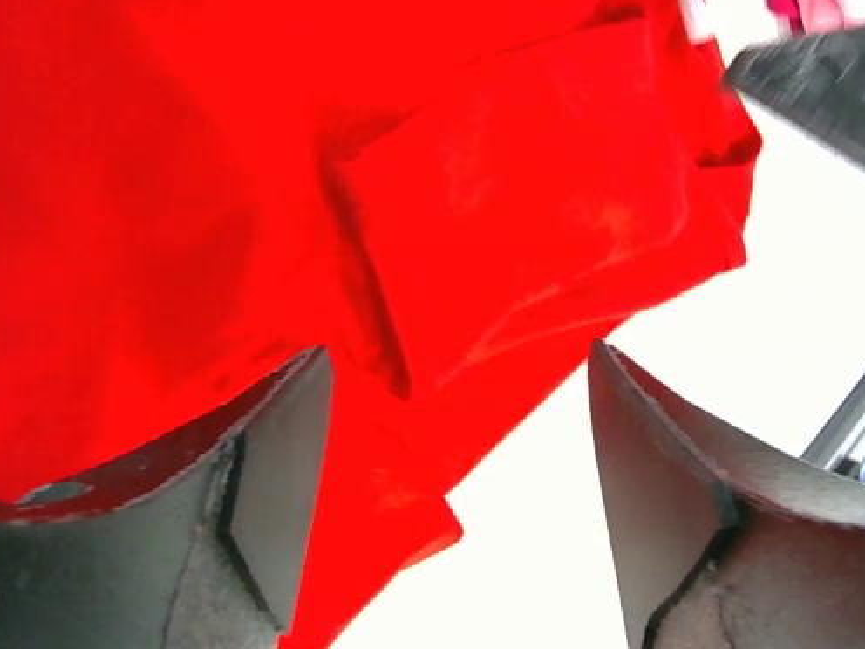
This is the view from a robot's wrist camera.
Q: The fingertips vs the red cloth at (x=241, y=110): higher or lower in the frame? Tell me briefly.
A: In the frame, the fingertips appear lower than the red cloth at (x=241, y=110).
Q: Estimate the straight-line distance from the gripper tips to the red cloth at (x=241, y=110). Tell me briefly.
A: It's 89 millimetres.
